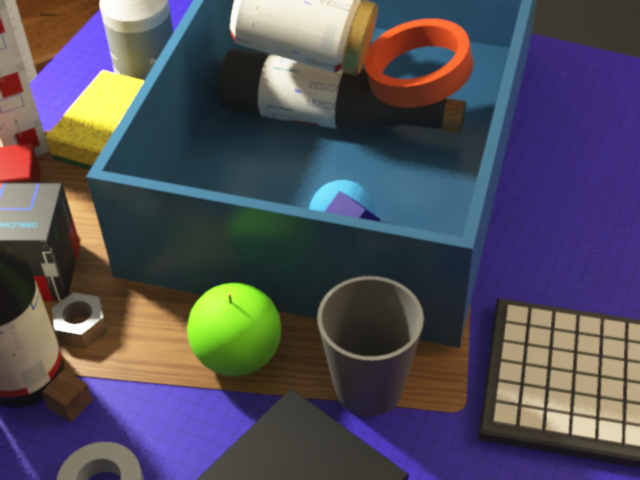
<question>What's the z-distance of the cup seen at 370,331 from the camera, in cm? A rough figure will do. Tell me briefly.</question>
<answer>79 centimeters, roughly.</answer>
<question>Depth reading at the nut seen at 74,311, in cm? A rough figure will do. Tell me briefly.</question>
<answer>It's roughly 85 centimeters from the lens.</answer>
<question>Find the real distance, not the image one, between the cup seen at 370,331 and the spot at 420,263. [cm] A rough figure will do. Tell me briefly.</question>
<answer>I'd say 7 centimeters.</answer>
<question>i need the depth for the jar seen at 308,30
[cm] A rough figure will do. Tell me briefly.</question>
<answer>Roughly 88 centimeters from the viewpoint.</answer>
